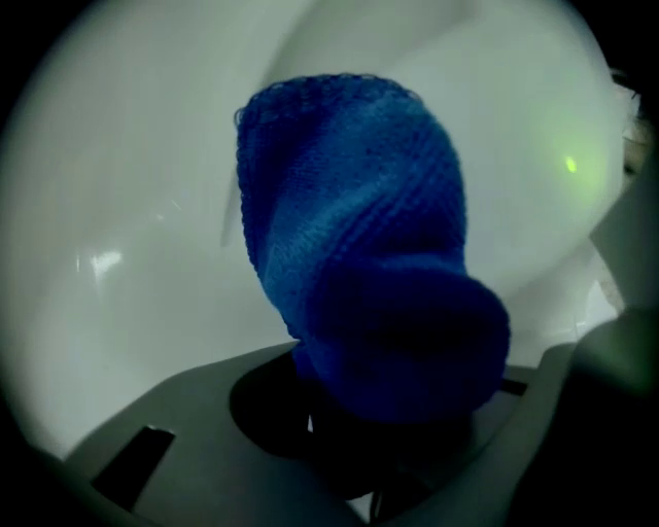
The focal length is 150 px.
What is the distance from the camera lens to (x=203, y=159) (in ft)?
0.687

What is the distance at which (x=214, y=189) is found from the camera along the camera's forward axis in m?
0.220

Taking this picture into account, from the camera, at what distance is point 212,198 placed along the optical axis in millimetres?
215

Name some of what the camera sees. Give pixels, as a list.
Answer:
- white inner wall (124,227)
- bunched blue cloth (350,237)

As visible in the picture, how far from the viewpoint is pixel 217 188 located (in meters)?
0.224

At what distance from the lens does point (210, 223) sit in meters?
0.213

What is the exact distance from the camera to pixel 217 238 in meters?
0.220
